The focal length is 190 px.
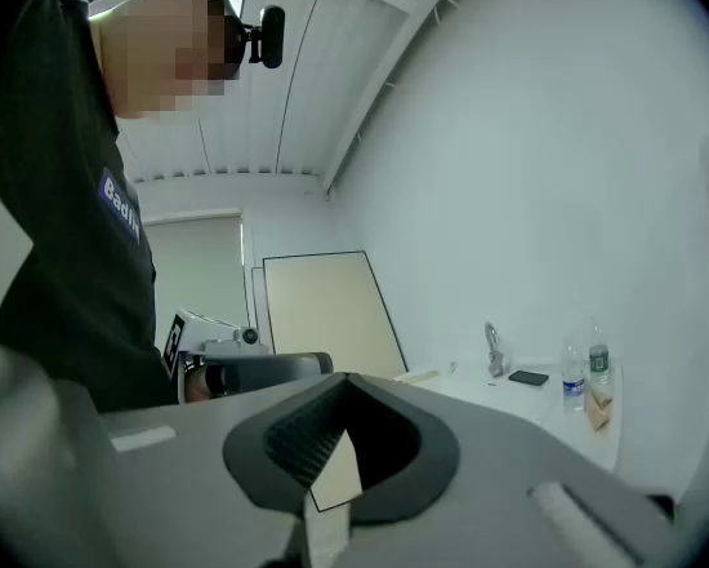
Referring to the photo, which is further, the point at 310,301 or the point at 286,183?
the point at 286,183

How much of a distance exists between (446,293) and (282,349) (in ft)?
3.539

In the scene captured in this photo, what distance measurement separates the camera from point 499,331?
2.521 feet

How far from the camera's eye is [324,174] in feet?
6.835

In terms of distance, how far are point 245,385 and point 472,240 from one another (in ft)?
3.327

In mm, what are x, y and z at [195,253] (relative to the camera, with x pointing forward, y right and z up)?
(1626, -1603, 297)

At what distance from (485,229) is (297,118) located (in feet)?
5.763

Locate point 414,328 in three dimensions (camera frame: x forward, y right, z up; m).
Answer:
(1.303, 0.415, -0.310)

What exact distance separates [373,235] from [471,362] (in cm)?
118.0

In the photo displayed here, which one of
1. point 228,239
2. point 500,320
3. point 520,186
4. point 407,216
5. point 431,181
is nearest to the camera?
point 520,186

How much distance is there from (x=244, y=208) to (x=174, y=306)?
3.952 feet

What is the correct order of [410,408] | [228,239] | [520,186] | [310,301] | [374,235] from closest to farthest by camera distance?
[410,408] → [520,186] → [310,301] → [374,235] → [228,239]

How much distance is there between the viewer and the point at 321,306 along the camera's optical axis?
141.5cm

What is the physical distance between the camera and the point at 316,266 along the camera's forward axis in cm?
152.4

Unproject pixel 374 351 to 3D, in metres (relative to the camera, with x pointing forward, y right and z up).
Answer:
(1.409, 0.149, -0.506)

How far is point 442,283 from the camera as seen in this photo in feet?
3.440

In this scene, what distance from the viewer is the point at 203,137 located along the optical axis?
4.076 feet

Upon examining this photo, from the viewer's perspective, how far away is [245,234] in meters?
1.762

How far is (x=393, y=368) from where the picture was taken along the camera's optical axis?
1.397 m

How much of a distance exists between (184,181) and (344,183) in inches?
71.72

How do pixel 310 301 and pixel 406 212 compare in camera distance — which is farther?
pixel 310 301

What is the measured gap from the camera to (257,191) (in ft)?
6.223

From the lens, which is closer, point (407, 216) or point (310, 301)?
point (407, 216)
